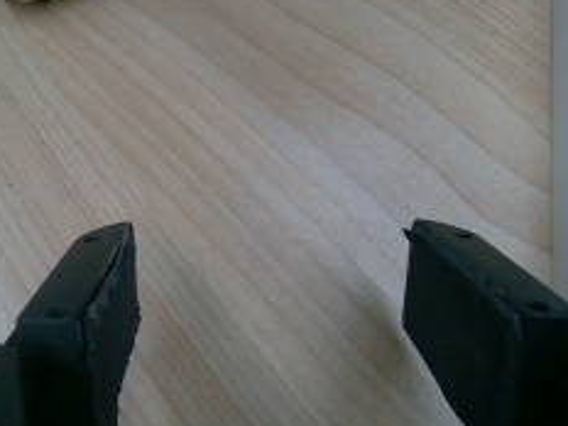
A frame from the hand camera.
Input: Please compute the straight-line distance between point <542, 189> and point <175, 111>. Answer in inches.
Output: 3.5 inches
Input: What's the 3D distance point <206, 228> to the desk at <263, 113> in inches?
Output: 1.3 inches
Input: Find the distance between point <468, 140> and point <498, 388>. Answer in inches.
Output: 2.9 inches
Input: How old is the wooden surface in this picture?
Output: The photo can't show how old the surface is.
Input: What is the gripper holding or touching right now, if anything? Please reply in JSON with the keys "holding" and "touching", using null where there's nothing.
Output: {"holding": null, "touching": null}
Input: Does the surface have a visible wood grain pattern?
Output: Yes, lines of wood grain run across it.
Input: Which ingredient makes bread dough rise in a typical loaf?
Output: Yeast
